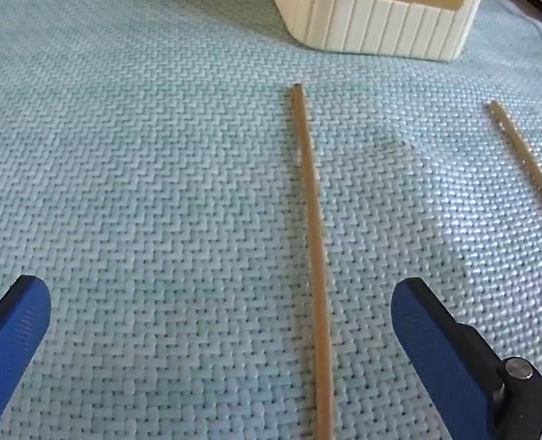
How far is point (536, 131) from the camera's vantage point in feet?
0.896

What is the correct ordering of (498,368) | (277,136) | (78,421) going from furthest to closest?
1. (277,136)
2. (78,421)
3. (498,368)

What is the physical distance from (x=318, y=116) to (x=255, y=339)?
0.141m

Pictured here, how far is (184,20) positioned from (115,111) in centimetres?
12.4

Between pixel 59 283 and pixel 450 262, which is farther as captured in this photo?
pixel 450 262

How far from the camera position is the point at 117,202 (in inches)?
7.07

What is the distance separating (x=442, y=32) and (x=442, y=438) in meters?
0.283

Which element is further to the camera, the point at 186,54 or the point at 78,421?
the point at 186,54

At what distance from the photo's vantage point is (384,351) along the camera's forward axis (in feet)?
0.504

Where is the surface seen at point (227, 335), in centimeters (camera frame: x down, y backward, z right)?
(4.4, -15.1, -1.5)

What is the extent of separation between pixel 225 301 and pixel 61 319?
2.56 inches

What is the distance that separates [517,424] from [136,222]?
0.161 metres

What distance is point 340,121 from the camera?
237 millimetres

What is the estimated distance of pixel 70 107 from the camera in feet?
0.705

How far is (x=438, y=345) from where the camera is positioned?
8.9cm

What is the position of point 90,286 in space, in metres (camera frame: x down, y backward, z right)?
(0.028, -0.153, -0.071)

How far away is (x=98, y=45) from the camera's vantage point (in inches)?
10.12

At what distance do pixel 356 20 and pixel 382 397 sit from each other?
0.243m

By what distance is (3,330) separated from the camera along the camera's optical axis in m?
0.079

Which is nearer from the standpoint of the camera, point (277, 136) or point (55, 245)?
point (55, 245)

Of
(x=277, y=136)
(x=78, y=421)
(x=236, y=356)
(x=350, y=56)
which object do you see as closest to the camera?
(x=78, y=421)

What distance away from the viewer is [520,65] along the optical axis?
13.70 inches
